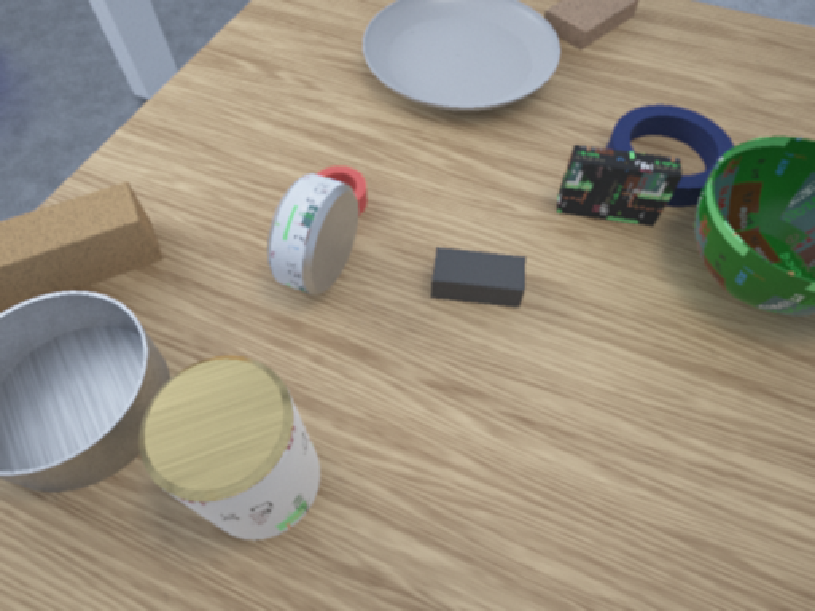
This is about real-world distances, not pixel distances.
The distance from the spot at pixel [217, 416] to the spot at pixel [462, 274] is 21 cm.
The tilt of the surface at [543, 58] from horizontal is 30°.
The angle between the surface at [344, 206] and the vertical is 0°.
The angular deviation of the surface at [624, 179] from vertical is 0°.
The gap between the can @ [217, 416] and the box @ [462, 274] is 14 cm.
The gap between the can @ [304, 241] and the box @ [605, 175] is 17 cm.
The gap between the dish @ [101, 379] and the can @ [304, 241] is 9 cm.
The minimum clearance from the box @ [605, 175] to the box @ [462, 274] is 8 cm.
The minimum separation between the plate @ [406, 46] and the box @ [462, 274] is 17 cm.
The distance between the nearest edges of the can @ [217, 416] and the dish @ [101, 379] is 4 cm.
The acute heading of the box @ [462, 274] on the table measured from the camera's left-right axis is 8°.
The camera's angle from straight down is 32°.
